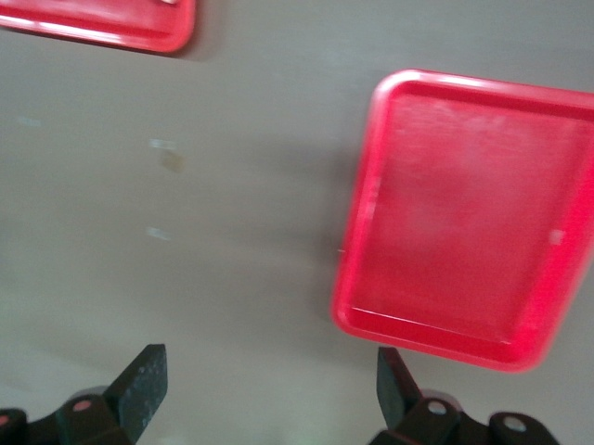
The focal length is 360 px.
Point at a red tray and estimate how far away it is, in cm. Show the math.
Position in the image: (471, 222)
Edges: (445, 356), (499, 81)
Span in pixels = √((499 - 445)² + (356 - 81)²) = 280 px
Physical span ≈ 33.2 cm
Distance from the camera = focal length × physical span / span in pixels = 360 × 33.2 / 280 = 42.7 cm
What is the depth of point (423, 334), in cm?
47.5
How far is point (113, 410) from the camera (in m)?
0.112
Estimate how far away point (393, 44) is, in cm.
39.3
